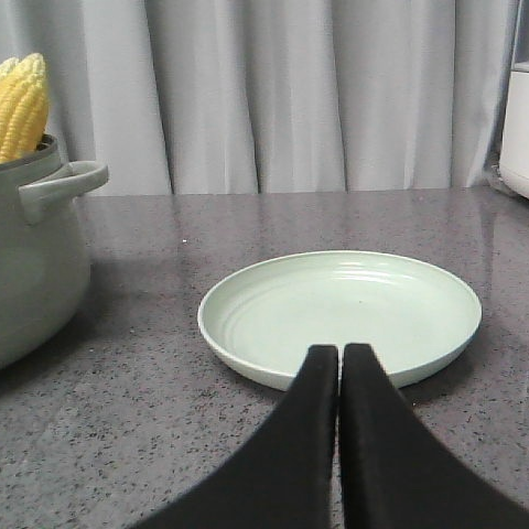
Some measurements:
How far sideways must you move the gripper to be aligned with the green plate at (321,303)?
Answer: Left: 17 mm.
How far should I advance the hand so its fingertips are level with the green plate at (321,303)?
Answer: About 283 mm.
